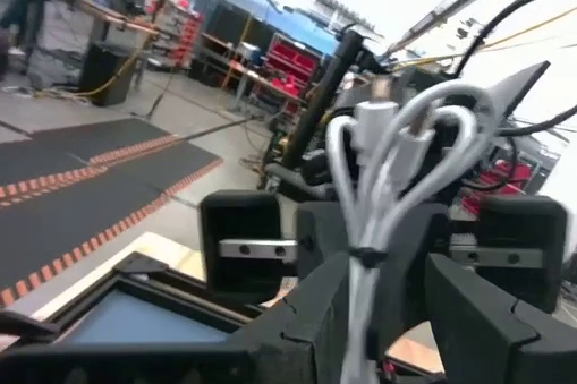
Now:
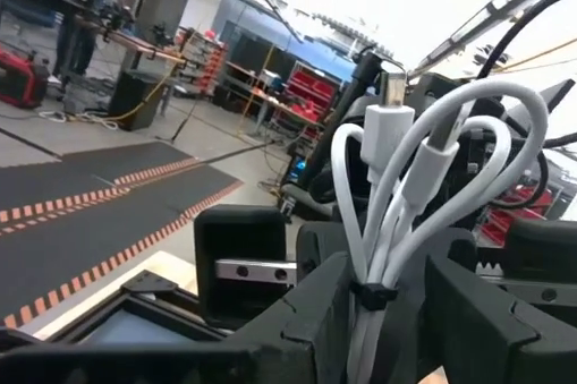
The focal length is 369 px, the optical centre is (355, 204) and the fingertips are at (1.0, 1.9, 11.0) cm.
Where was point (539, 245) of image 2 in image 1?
[505, 216]
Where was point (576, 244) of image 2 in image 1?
[535, 214]
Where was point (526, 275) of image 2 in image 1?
[495, 244]
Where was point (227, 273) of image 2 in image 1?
[230, 252]
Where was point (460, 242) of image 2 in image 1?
[437, 216]
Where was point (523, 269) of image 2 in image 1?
[493, 238]
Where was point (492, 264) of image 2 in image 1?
[466, 234]
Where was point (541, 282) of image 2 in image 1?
[507, 249]
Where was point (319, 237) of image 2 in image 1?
[315, 216]
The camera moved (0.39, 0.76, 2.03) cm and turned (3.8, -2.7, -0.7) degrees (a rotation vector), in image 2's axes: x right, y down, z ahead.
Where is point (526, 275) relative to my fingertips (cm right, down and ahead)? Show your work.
Same point in image 1: (495, 244)
Lens distortion: small
Without the rotation = (495, 244) rotated by (-3.8, 2.7, 0.7) degrees = (516, 272)
Shift in x = 516 - 526 = -10 px
Pixels from centre = 516 - 355 = 161 px
Depth = (focal length × move right - pixels from centre × move ahead) / shift = (369 × 0.39 - 161 × 2.03) / (-10) = (143.91 - 326.83) / (-10) = -182.92 / (-10) = 18.3 cm
Right of the camera = (x - centre x) × depth / focal length = (526 - 355) × 18.3 / 369 = 8.5 cm
Down from the camera = (y - centre y) × depth / focal length = (275 - 204) × 18.3 / 369 = 3.5 cm
Offset = (right, down, depth) - fingertips = (8.5, 3.5, 18.3) - (1.0, 1.9, 11.0) = (7.5, 1.6, 7.3) cm
Between the fingers? no
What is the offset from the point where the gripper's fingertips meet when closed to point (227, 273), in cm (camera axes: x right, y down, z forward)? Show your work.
Same point in image 1: (230, 252)
Lens distortion: small
Without the rotation = (230, 252) rotated by (-3.8, 2.7, 0.7) degrees = (247, 275)
Shift in x = 247 - 227 = 20 px
Pixels from centre = 247 - 355 = -108 px
Depth = (focal length × move right - pixels from centre × move ahead) / shift = (369 × 0.39 - (-108) × 2.03) / 20 = (143.91 - (-219.24)) / 20 = 363.15 / 20 = 18.2 cm
Right of the camera = (x - centre x) × depth / focal length = (227 - 355) × 18.2 / 369 = -6.3 cm
Down from the camera = (y - centre y) × depth / focal length = (273 - 204) × 18.2 / 369 = 3.4 cm
Offset = (right, down, depth) - fingertips = (-6.3, 3.4, 18.2) - (1.0, 1.9, 11.0) = (-7.3, 1.5, 7.2) cm
Between the fingers? no
